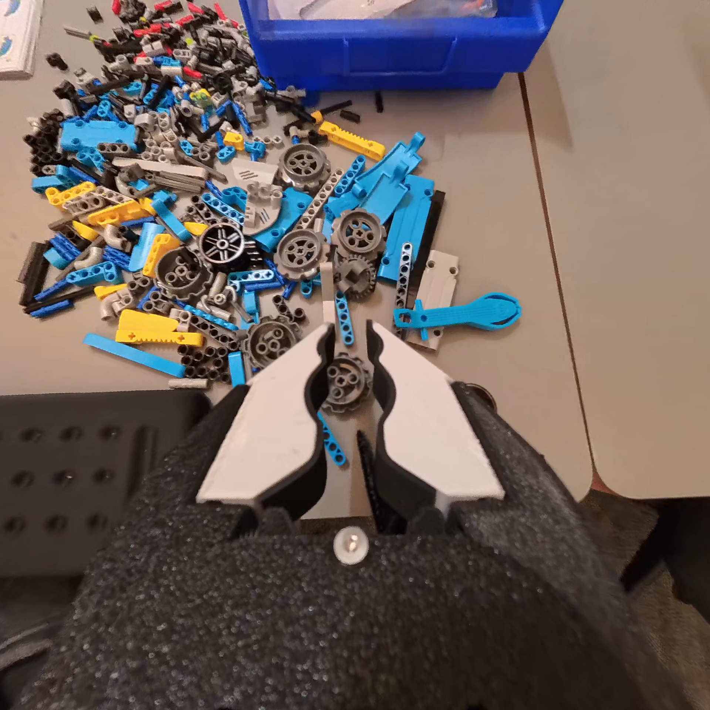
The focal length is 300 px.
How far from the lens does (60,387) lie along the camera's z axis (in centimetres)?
19.6

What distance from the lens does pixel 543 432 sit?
20.0cm

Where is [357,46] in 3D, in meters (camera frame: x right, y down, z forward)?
(0.002, -0.214, 0.206)

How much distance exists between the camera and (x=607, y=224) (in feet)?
0.774

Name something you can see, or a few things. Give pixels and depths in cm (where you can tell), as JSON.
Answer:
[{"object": "grey toothed wheel", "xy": [345, 382], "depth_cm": 19.2}, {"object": "grey table", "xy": [480, 269], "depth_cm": 22.4}, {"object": "short blue holed beam", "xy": [343, 318]}]

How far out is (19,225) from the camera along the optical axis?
0.219 m

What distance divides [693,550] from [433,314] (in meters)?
0.540

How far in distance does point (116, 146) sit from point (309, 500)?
11.59 inches

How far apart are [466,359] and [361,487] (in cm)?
11.2

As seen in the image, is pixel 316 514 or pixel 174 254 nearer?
pixel 316 514

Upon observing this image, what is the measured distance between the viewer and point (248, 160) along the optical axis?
0.224 meters

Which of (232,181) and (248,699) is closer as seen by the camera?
(248,699)

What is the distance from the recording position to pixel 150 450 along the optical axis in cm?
17.3

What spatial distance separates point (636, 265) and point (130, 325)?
0.372 metres

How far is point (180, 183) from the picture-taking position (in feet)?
0.729

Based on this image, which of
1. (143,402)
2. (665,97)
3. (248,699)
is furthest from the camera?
(665,97)

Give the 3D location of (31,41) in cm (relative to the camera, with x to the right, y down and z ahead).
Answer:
(-27.2, -26.4, 25.0)

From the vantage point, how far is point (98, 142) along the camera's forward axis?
0.227m
